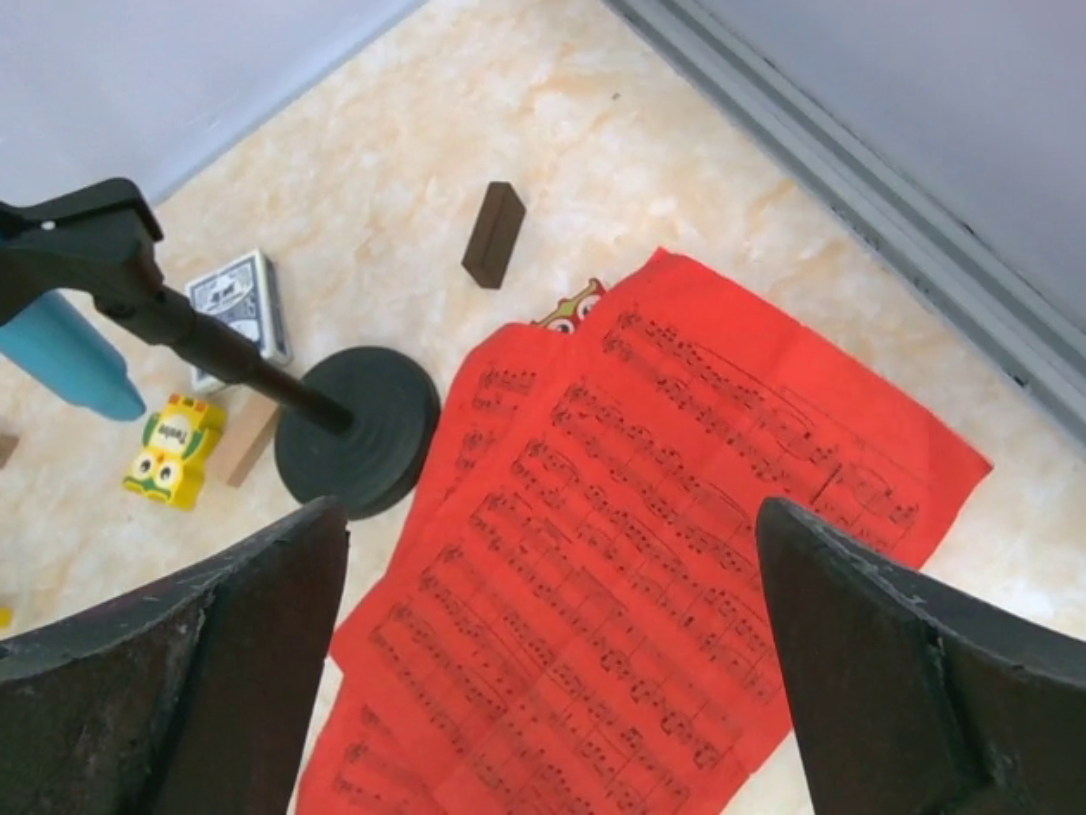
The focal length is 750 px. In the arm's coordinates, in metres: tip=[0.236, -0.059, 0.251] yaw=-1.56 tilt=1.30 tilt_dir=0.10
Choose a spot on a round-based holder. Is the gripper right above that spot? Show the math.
Round-based holder: pixel (358, 465)
Spot straight below the gripper: (717, 638)
Error right in the picture ≈ -0.197 m
Error up in the picture ≈ 0.103 m
Picture right, in the arm's axes = (cos(yaw), sin(yaw)) = (cos(-1.56), sin(-1.56)) = (0.011, -1.000)
Picture up, in the arm's axes = (-sin(yaw), cos(yaw)) = (1.000, 0.011)
Move = error right × picture right + error up × picture up = -0.197 × (0.011, -1.000) + 0.103 × (1.000, 0.011) = (0.101, 0.198) m
Goal = tip + move = (0.236, -0.059) + (0.101, 0.198) = (0.337, 0.139) m
Length of the move = √(0.101² + 0.198²) = 0.222 m
Lined up (within 0.02 m)? 0.222 ≥ 0.02, so no
